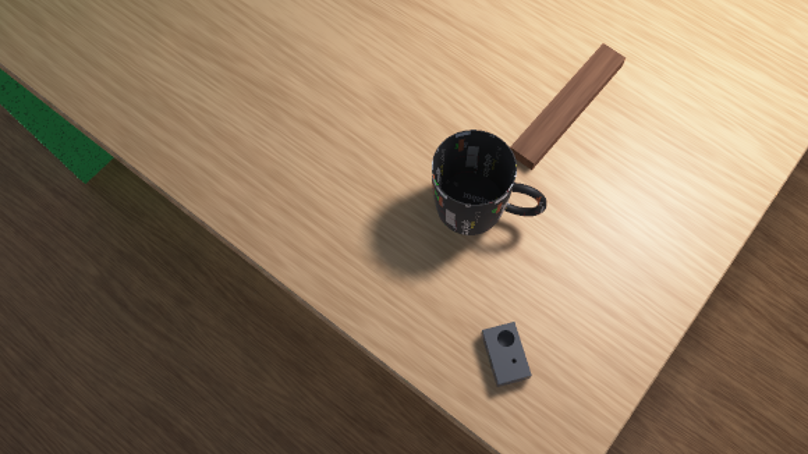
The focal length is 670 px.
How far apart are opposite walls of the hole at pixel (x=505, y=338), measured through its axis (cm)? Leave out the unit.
1.8
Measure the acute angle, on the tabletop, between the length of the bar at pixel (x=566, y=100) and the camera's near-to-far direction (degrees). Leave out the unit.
45
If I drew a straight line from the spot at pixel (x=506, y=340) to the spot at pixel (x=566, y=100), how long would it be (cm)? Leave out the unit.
30.5
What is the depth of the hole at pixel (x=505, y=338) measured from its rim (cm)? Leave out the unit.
1.4
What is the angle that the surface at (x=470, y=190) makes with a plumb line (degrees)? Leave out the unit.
90
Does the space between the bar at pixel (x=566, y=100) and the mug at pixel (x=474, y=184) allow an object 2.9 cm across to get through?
Yes.
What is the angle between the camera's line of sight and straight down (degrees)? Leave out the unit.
24
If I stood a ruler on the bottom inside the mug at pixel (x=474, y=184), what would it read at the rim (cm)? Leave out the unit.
8.5
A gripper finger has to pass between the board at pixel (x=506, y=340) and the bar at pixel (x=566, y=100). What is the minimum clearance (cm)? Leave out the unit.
19.3
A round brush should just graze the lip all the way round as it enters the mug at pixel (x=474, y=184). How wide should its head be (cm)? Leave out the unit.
8.6
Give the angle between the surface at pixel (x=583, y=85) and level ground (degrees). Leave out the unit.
0
